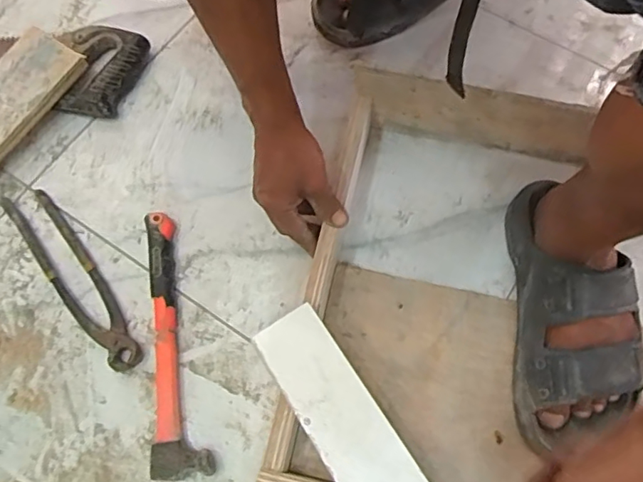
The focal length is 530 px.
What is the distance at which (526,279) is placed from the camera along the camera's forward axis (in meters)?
0.500

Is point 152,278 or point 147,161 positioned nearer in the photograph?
point 152,278

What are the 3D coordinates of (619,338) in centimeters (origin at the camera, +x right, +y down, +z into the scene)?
(26.5, 8.7, 46.5)

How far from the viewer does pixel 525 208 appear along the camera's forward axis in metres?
0.533

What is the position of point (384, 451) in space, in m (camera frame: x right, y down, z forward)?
(0.051, 0.170, 0.426)

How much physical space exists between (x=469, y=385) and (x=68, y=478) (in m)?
0.380

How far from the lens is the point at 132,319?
541mm

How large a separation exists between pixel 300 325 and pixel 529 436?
224 millimetres

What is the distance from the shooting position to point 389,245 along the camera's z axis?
22.15 inches

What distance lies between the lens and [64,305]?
1.811ft

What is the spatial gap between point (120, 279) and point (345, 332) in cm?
24.1

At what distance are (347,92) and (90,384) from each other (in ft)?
1.367

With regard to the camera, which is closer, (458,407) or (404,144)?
(458,407)

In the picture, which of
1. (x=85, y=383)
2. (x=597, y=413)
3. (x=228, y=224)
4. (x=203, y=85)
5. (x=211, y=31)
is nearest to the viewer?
(x=211, y=31)

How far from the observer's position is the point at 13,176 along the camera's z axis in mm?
610

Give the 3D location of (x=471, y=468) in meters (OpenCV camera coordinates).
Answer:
(0.133, 0.202, 0.467)

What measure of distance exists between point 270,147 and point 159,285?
19.1 cm

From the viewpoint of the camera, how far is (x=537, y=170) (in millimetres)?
577

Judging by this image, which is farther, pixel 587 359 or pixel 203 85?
pixel 203 85

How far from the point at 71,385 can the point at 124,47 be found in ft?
1.270

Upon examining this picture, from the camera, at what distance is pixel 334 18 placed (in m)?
0.662

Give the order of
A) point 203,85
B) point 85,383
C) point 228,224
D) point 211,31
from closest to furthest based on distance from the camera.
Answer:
point 211,31
point 85,383
point 228,224
point 203,85

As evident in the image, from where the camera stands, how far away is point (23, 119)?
23.31 inches
